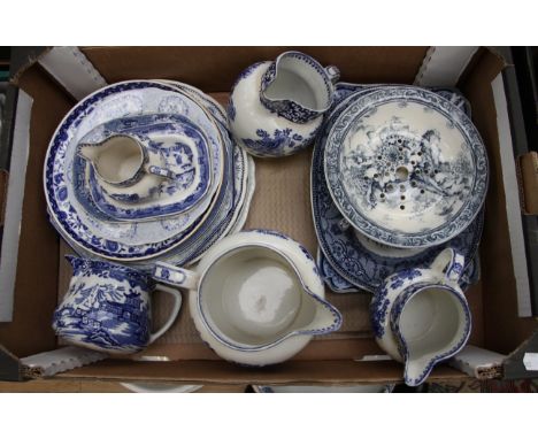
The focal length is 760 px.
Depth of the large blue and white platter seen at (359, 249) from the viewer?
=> approximately 1019 mm
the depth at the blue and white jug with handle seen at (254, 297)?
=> approximately 994 mm
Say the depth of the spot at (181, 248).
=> approximately 992 mm
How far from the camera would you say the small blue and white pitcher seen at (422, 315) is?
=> approximately 985 mm
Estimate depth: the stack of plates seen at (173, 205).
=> approximately 973 mm
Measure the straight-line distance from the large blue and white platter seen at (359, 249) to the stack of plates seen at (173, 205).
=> approximately 255 mm
